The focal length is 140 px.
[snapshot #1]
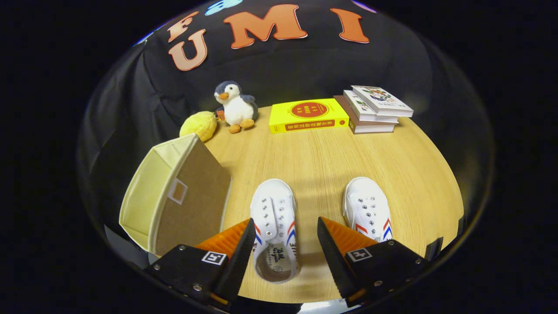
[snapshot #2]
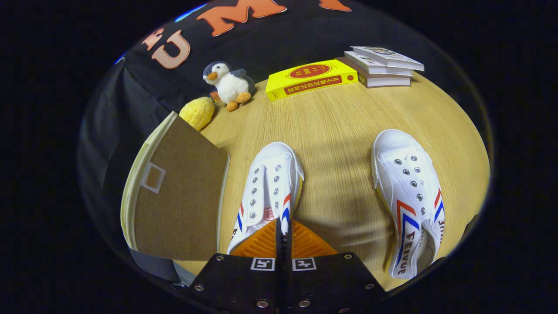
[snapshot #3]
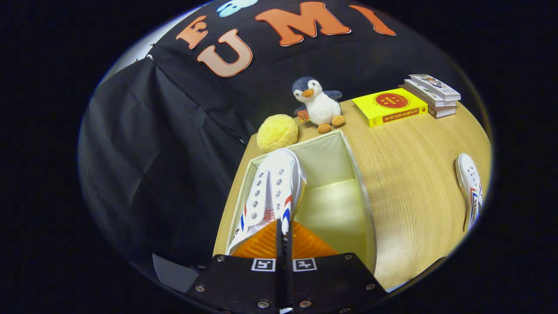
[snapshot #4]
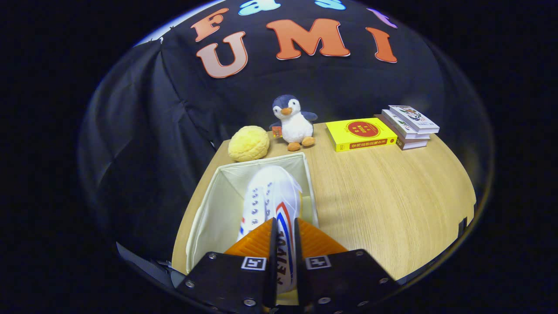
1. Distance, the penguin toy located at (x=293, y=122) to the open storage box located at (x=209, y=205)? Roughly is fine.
around 42 cm
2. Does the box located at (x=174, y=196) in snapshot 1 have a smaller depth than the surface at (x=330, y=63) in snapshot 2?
yes
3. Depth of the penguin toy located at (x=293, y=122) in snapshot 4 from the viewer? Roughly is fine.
around 50 cm
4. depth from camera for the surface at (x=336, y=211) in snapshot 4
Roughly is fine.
around 31 cm
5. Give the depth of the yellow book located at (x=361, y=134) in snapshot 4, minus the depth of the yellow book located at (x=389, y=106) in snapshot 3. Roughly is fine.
12 cm
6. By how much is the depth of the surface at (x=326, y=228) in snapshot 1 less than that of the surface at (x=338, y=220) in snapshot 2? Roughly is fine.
4 cm
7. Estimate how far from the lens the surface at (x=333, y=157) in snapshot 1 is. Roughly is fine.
around 35 cm
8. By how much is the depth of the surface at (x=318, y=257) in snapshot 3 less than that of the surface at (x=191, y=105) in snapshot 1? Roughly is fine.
72 cm
